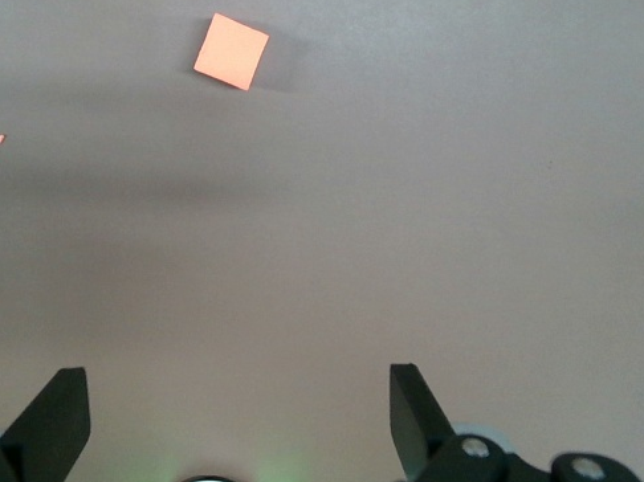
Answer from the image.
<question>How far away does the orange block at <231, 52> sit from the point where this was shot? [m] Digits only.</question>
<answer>0.522</answer>
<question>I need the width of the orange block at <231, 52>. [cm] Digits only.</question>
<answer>5.8</answer>
